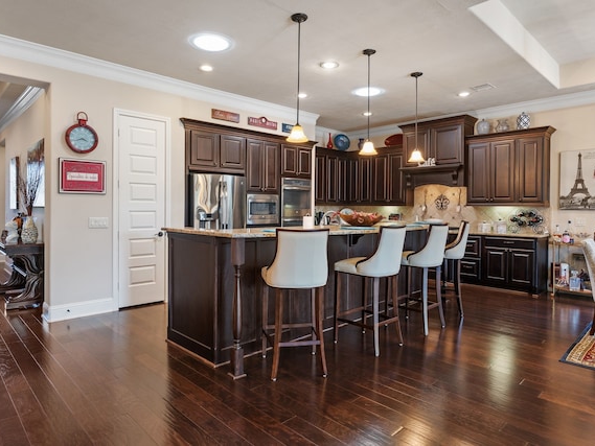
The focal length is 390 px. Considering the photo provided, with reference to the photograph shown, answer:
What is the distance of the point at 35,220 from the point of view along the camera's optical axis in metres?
5.57

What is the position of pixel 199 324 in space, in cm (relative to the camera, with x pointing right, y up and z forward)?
(-81, -84, 320)

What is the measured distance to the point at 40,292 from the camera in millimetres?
4794

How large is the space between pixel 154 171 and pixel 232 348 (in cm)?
290

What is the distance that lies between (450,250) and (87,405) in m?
3.66

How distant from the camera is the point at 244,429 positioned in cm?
214

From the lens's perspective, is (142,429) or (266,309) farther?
(266,309)

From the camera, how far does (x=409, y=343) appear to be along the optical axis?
3579 mm

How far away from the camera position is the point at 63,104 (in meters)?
4.19

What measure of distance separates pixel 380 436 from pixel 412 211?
594cm

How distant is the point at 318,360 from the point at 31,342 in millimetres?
2601

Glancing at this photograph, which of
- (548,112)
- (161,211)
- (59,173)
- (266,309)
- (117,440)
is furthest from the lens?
(548,112)

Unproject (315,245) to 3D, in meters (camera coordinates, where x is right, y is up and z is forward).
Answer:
(0.13, -0.16, 2.79)

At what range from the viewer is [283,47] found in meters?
4.01

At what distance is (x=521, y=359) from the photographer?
3.20 meters

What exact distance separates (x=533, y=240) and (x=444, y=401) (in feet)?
13.1

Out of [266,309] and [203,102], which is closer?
[266,309]

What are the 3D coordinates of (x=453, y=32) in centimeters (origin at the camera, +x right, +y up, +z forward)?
(145, 177, 366)

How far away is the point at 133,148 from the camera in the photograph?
4.73 meters

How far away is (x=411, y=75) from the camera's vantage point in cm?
483

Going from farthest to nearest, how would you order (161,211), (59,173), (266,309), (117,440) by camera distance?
(161,211)
(59,173)
(266,309)
(117,440)

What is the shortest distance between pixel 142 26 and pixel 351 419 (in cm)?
366

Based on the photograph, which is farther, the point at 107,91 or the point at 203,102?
the point at 203,102
